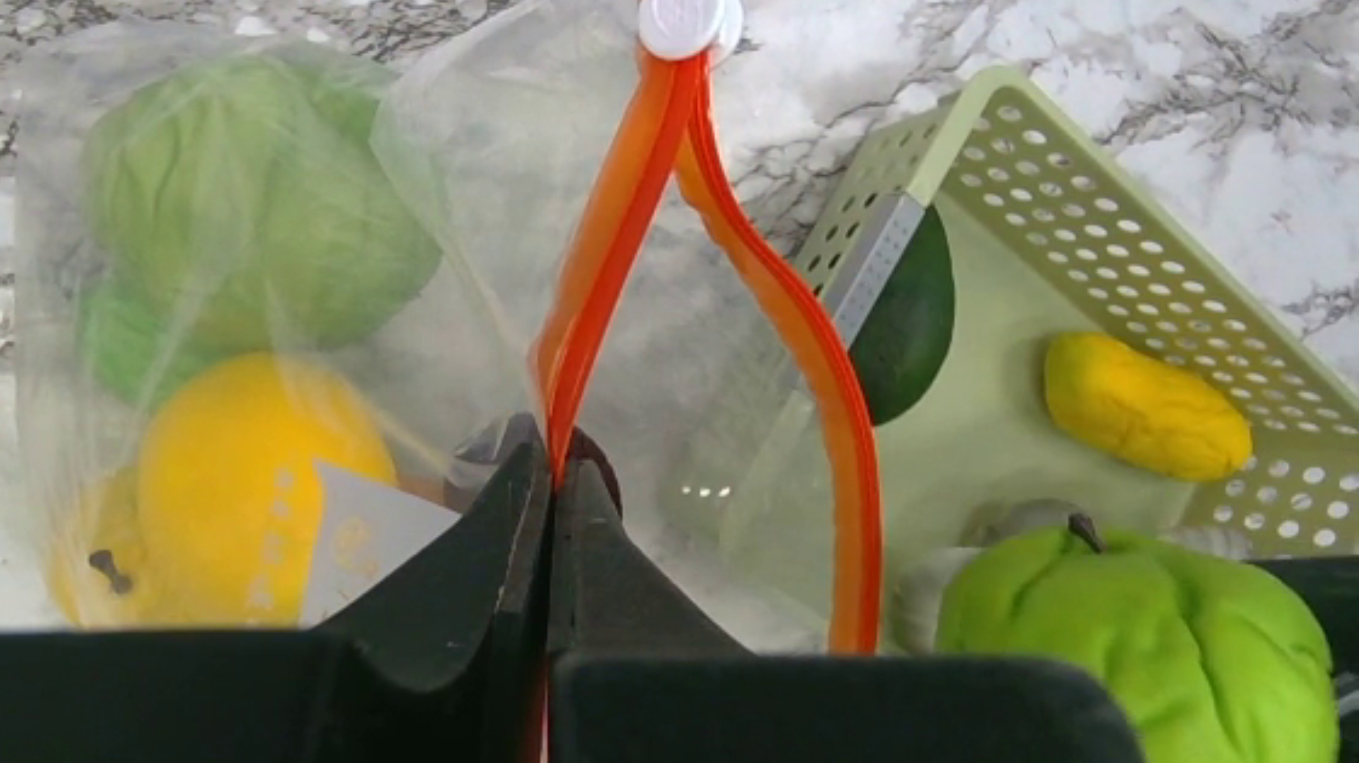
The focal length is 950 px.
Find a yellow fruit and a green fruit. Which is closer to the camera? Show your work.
Yellow fruit: pixel (1113, 398), depth: about 41.7 cm
Green fruit: pixel (1205, 647), depth: about 15.5 cm
Compare the depths: 15.5 < 41.7
Answer: green fruit
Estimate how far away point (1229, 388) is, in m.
0.450
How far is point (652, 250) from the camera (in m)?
0.388
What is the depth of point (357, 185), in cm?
31.0
